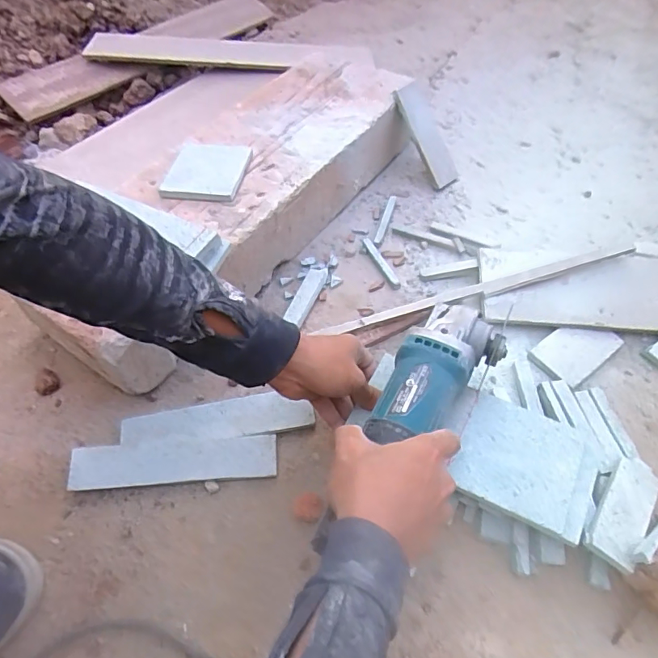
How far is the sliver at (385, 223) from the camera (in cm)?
69.8
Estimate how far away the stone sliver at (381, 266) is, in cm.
64.7
